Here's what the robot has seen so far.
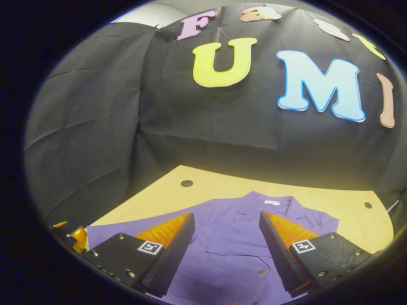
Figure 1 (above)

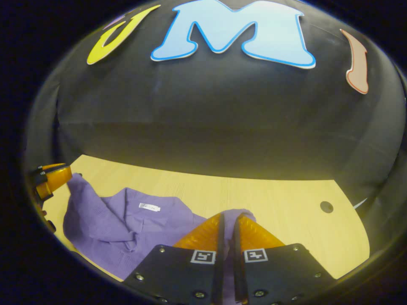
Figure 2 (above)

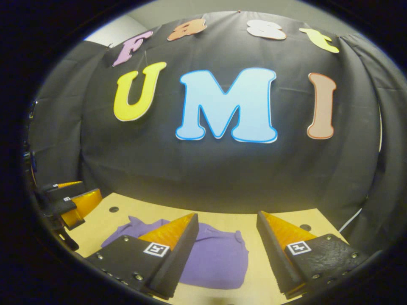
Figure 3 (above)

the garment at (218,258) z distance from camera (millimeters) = 258
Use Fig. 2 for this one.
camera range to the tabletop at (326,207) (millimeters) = 231
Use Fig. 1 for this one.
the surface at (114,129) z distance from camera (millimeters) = 692
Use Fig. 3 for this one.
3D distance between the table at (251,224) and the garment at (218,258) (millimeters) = 221
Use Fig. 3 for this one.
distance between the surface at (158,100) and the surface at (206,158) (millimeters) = 315
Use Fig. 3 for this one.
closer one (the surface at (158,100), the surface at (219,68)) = surface at (219,68)
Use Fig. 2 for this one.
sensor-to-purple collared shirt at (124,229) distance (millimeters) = 213
